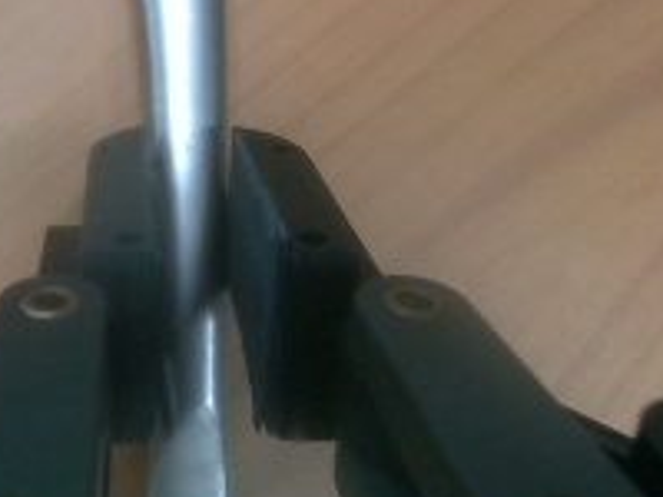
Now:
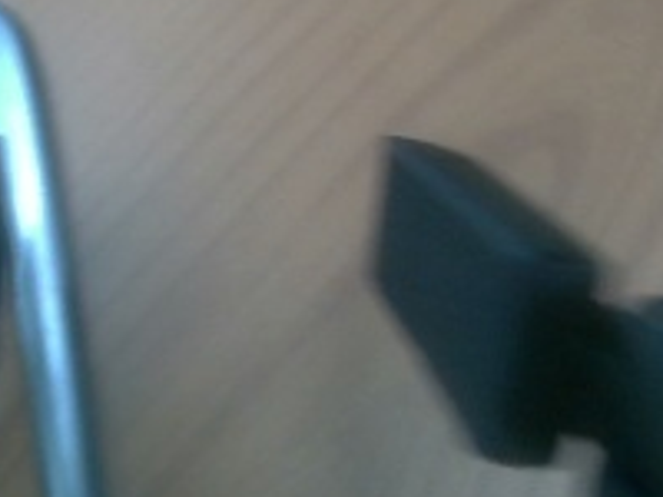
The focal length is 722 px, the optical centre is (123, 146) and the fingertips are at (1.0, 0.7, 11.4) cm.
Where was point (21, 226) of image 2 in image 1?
[178, 40]
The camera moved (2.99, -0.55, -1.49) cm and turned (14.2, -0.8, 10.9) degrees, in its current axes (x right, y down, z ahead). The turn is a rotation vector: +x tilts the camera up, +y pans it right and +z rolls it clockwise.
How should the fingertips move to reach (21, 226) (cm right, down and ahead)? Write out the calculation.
Same point in image 1: (178, 40)
Lens distortion: small
Without the rotation = (178, 40) rotated by (-14.2, 0.8, -10.9) degrees = (184, 209)
Shift in x = 184 - 21 = 163 px
Pixels from centre = 184 - 123 = 61 px
Depth = (focal length · move right - pixels from centre · move ahead) / shift = (722 · 2.99 - 61 · (-1.49)) / 163 = (2158.78 - (-90.89)) / 163 = 2249.67 / 163 = 13.8 cm
Right of the camera = (x - centre x) · depth / focal length = (21 - 123) · 13.8 / 722 = -1.9 cm
Down from the camera = (y - centre y) · depth / focal length = (226 - 146) · 13.8 / 722 = 1.5 cm
From the fingertips = (right, down, depth) - fingertips = (-1.9, 1.5, 13.8) - (1.0, 0.7, 11.4) = (-2.9, 0.8, 2.4) cm
Between the fingers? no
